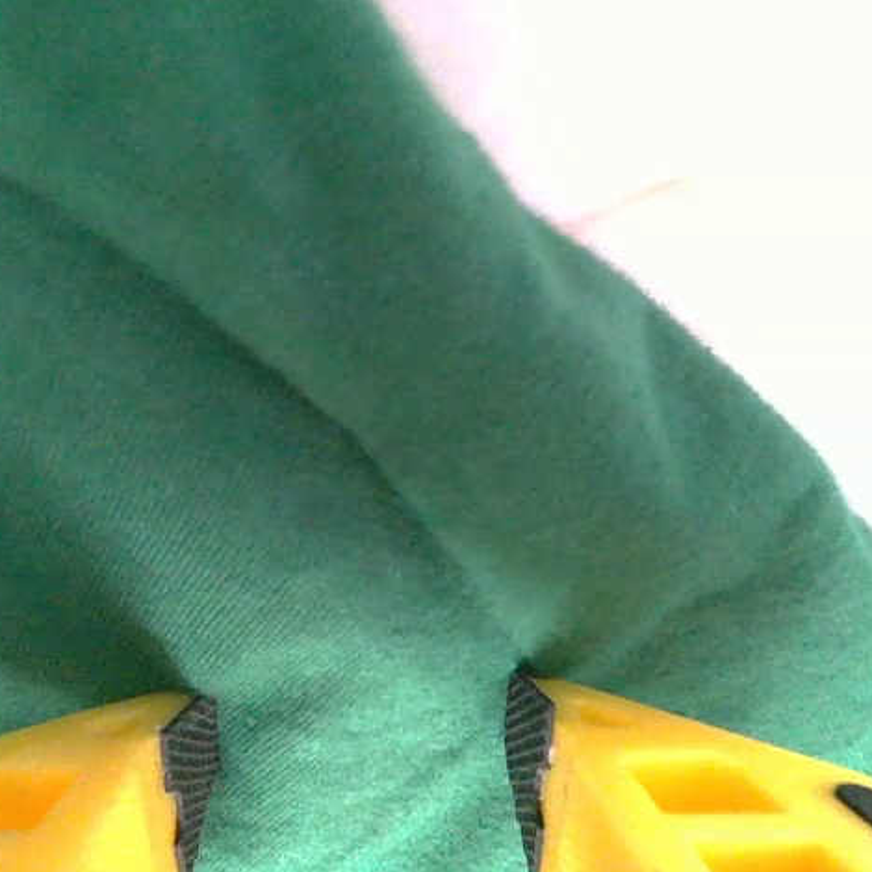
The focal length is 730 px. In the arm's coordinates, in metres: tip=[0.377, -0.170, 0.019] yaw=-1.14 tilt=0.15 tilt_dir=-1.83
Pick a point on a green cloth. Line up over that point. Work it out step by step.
Green cloth: at (177, 368)
Going straight down, the gripper lands at: (356, 713)
Gap right in the image ~ -0.018 m
Gap up in the image ~ 0.046 m
Image right, in the arm's axes = (cos(yaw), sin(yaw)) = (cos(-1.14), sin(-1.14)) = (0.418, -0.909)
Image up, in the arm's axes = (-sin(yaw), cos(yaw)) = (0.909, 0.418)
Move = gap right * image right + gap up * image up = -0.018 * (0.418, -0.909) + 0.046 * (0.909, 0.418) = (0.034, 0.036) m
Goal = tip + move = (0.377, -0.170) + (0.034, 0.036) = (0.411, -0.134) m
Distance to move = sqrt(0.034**2 + 0.036**2) = 0.050 m
Lined up already (within 0.02 m)? 0.050 >= 0.02, so no
